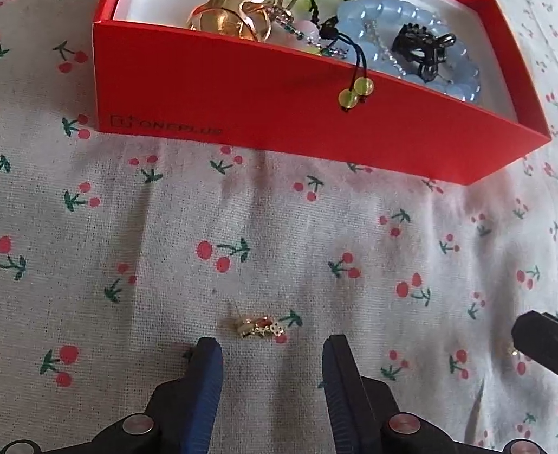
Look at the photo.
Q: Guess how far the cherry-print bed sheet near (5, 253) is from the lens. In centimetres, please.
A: ~10.8 centimeters.
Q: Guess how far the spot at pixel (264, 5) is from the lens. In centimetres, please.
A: ~11.8 centimeters.
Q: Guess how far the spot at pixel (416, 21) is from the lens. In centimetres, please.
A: ~15.4 centimeters.
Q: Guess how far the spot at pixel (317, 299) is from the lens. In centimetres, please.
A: ~14.4 centimeters.
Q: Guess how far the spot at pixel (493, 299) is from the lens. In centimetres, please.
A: ~17.1 centimeters.
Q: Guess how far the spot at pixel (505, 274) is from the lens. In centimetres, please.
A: ~17.7 centimeters.
